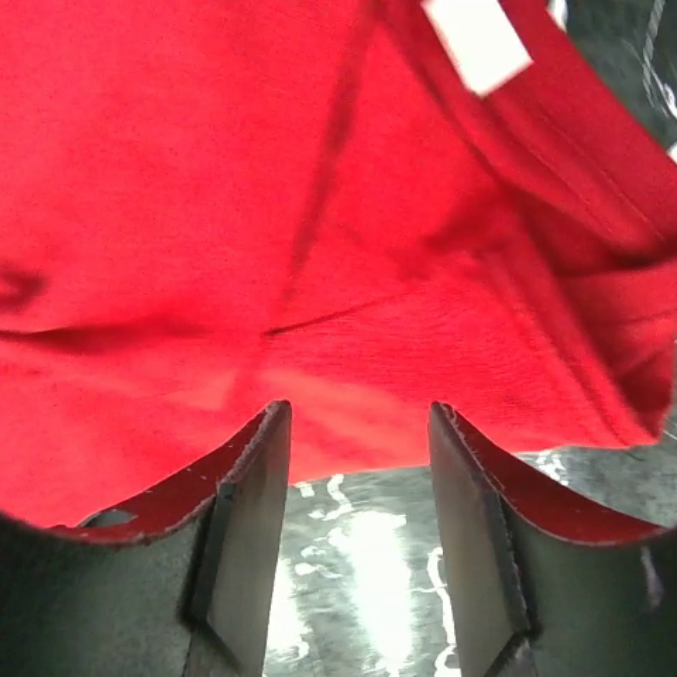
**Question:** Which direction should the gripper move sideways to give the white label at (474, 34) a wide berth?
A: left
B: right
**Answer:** A

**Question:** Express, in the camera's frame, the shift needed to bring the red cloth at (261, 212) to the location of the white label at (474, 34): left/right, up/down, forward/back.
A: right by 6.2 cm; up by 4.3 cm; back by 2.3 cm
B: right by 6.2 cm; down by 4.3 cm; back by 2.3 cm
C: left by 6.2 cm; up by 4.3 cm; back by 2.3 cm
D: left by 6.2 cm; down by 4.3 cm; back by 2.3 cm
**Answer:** A

